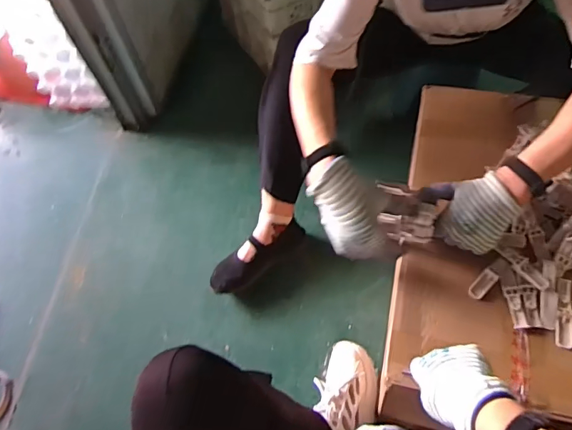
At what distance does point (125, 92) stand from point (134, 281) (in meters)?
0.543

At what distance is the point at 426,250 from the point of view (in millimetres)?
730

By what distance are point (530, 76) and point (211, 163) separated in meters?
0.861

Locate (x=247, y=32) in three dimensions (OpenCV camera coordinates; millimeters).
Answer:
(-127, -601, 1456)

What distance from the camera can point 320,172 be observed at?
0.649m

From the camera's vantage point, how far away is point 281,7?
1249 mm

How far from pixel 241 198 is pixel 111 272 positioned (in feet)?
1.199

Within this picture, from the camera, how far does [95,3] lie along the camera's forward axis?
1104mm

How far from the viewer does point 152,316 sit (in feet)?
3.556

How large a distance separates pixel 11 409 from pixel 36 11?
0.938m

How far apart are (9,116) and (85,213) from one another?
43.4cm

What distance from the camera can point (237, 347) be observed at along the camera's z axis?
108.4 cm

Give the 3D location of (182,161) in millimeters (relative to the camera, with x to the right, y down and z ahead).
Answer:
(-302, -163, 1361)

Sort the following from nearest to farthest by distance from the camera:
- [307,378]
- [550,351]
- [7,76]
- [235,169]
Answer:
[550,351]
[307,378]
[235,169]
[7,76]

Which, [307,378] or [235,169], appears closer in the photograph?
[307,378]

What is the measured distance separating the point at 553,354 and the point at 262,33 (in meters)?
1.096

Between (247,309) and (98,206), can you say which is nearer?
(247,309)

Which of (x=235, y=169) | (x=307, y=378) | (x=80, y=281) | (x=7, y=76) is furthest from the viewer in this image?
(x=7, y=76)

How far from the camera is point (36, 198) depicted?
1.340 metres

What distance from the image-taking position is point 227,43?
165.9 cm

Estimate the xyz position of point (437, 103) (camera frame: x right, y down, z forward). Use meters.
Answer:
(0.307, -0.226, 0.888)

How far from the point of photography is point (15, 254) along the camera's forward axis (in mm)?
1257

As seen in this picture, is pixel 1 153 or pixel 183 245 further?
pixel 1 153
